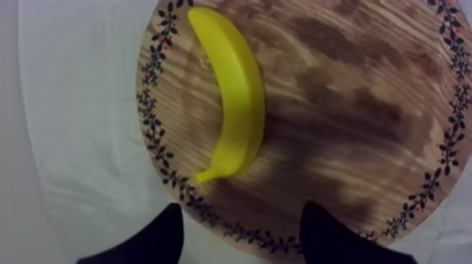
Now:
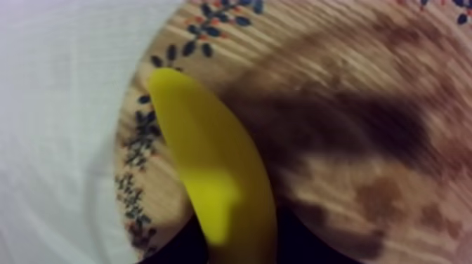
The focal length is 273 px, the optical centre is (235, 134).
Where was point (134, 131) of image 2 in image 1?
[149, 59]
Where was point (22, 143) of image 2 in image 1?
[65, 95]
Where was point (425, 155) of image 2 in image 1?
[344, 48]
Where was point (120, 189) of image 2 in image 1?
[140, 102]
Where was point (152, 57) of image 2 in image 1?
[159, 11]
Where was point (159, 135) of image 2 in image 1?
[164, 58]
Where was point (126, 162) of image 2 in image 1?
[144, 81]
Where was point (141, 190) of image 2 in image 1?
[155, 99]
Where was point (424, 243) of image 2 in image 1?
[368, 124]
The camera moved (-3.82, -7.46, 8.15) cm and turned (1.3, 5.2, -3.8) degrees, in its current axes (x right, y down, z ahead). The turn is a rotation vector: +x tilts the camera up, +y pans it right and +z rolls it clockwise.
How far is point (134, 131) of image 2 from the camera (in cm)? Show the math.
Match in image 1: (149, 59)
Lens distortion: too large to triangulate
Estimated depth ≈ 16.8 cm
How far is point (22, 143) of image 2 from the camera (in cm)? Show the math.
Match in image 1: (65, 95)
Lens distortion: too large to triangulate
Estimated depth ≈ 22.1 cm
